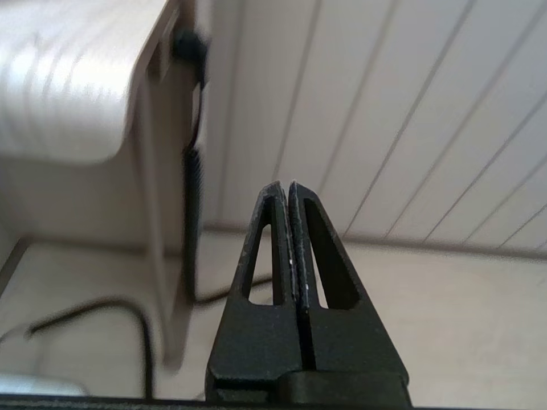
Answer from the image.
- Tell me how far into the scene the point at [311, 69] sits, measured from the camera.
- Estimated at 703 mm.
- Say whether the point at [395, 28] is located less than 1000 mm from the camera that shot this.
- yes
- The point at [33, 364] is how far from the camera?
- 821 mm, roughly.
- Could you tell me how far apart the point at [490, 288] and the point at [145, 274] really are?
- Looks like 999 mm.
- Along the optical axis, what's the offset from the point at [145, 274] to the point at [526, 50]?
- Just about -324 mm.
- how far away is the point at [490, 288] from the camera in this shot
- Approximately 1102 mm.
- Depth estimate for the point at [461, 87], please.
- About 741 mm from the camera.
